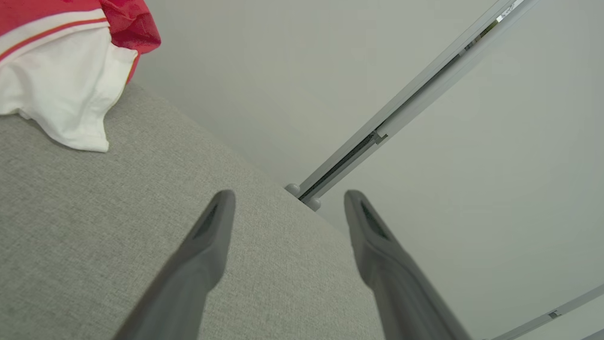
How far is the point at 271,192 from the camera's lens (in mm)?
436

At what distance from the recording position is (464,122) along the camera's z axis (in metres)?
0.765

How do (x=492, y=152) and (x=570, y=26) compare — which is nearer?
(x=570, y=26)

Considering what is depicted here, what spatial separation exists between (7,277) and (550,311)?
1590 millimetres

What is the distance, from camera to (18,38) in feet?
0.756

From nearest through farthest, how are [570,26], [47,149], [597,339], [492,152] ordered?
[47,149]
[570,26]
[492,152]
[597,339]

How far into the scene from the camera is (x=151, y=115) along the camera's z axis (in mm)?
365

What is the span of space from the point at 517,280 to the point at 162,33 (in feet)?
4.477

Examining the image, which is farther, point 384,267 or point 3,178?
point 3,178

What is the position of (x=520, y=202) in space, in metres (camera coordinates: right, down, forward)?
(0.674, 0.098, 0.866)

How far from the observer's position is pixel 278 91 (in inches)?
28.55

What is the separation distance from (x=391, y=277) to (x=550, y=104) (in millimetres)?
927

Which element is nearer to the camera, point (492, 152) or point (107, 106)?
point (107, 106)

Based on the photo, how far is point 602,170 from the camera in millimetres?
811

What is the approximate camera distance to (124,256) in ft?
0.667

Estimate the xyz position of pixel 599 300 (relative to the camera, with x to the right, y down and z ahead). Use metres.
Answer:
(1.147, 0.494, 1.007)

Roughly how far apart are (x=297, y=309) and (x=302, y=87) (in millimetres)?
552

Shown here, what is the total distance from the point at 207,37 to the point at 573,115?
0.937 metres

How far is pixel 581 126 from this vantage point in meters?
0.757

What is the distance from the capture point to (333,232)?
19.15 inches

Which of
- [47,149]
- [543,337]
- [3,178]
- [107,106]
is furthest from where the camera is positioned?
[543,337]

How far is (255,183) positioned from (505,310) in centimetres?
123.7

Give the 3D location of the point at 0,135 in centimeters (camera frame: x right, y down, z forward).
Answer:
(-22.0, -2.6, 20.3)
